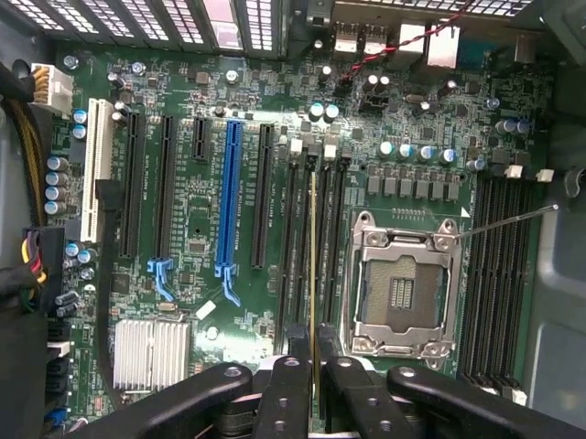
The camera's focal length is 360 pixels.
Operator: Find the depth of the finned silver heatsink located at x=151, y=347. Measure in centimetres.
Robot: 22.8 centimetres
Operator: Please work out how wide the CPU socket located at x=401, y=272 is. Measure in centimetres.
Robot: 7.6 centimetres
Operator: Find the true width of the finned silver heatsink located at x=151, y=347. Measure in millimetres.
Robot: 45 millimetres
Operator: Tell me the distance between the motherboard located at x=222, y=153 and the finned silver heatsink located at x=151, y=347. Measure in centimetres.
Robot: 13.2 centimetres
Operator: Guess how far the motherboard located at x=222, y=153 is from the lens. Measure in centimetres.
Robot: 23.1 centimetres
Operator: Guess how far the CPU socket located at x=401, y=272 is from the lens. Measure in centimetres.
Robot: 23.6 centimetres
